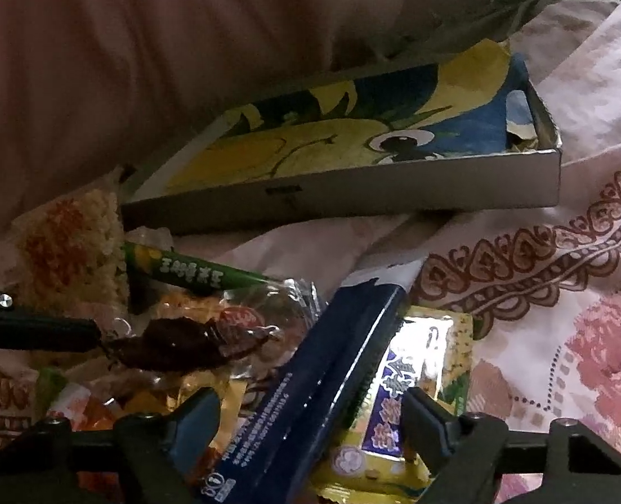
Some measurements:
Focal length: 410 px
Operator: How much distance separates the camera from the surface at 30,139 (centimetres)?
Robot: Roughly 45.3cm.
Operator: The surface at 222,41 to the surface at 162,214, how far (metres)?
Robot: Roughly 0.263m in a straight line.
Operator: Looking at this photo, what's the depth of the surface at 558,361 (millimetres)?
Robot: That's 175mm.
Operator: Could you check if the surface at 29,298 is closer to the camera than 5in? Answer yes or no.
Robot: No.
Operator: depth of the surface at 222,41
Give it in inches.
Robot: It's about 17.5in away.
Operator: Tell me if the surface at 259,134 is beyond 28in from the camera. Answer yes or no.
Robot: No.
